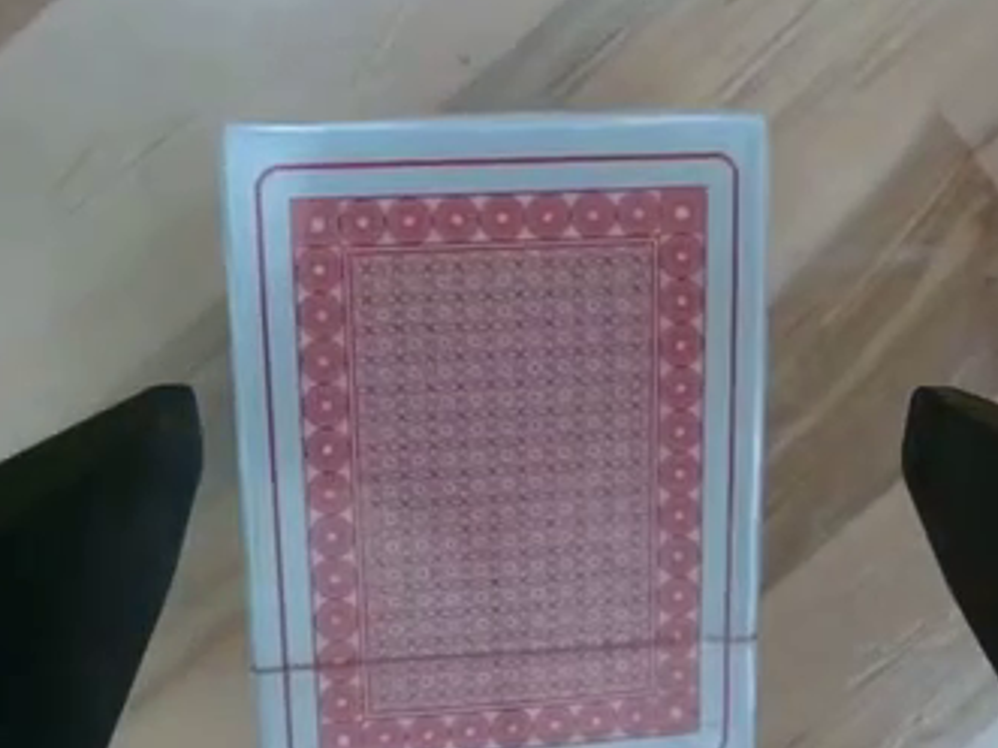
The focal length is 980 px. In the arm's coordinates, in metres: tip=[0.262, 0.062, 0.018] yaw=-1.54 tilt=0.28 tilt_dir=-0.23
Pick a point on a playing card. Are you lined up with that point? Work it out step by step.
Playing card: pixel (495, 435)
Where the gripper would land: (547, 407)
Offset right in the picture: about -0.006 m
Offset up in the picture: about -0.003 m
Picture right, in the arm's axes = (cos(yaw), sin(yaw)) = (cos(-1.54), sin(-1.54)) = (0.031, -1.000)
Picture up, in the arm's axes = (-sin(yaw), cos(yaw)) = (1.000, 0.031)
Move = offset right * picture right + offset up * picture up = -0.006 * (0.031, -1.000) + (-0.003) * (1.000, 0.031) = (-0.003, 0.006) m
Goal = tip + move = (0.262, 0.062) + (-0.003, 0.006) = (0.259, 0.068) m
Distance to move = sqrt((-0.003)^2 + 0.006^2) = 0.007 m
Lined up (within 0.02 m)? 0.007 < 0.02, so yes
